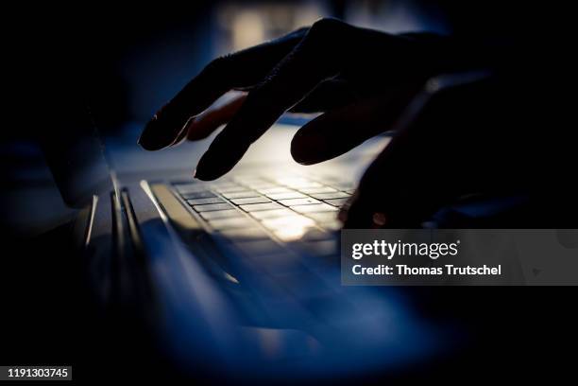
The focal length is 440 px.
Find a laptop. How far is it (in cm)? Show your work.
Pixel: (234, 258)
Endpoints: (47, 159), (433, 355)
Span in pixels = √((433 - 47)² + (355 - 159)²) = 433 px
Actual span ≈ 21.8 cm
Distance from the camera = focal length · actual span / span in pixels = 440 · 21.8 / 433 = 22.2 cm
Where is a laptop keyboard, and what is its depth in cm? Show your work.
Pixel: (268, 212)
Endpoints: (181, 201), (340, 223)
Span in pixels = √((340 - 181)² + (223 - 201)²) = 161 px
Actual span ≈ 11.0 cm
Distance from the camera = focal length · actual span / span in pixels = 440 · 11.0 / 161 = 30.1 cm
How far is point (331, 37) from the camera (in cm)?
34.5
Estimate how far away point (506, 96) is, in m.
0.28
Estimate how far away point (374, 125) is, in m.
0.34
